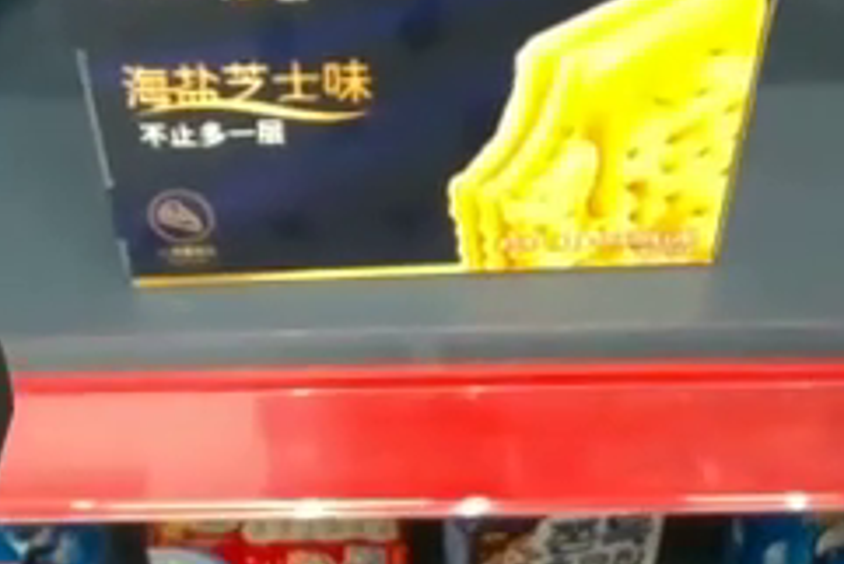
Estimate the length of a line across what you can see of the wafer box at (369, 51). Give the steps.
True span ≈ 15.6 cm
Edge pixels: (83, 60), (765, 40)
Apparent span = sqrt((765 - 83)^2 + (60 - 40)^2) = 682 px
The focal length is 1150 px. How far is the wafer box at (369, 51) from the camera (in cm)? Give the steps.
Distance from the camera = focal length * true span / apparent span = 1150 * 15.6 / 682 = 26.3 cm
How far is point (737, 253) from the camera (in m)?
0.313
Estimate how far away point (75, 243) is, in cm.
32.1
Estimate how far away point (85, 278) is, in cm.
31.0
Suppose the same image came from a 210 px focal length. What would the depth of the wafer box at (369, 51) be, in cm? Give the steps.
Distance from the camera = focal length * true span / apparent span = 210 * 15.6 / 682 = 4.8 cm
